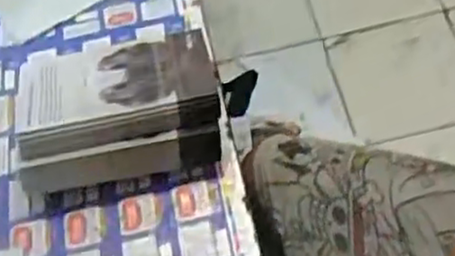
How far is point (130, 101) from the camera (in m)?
0.61
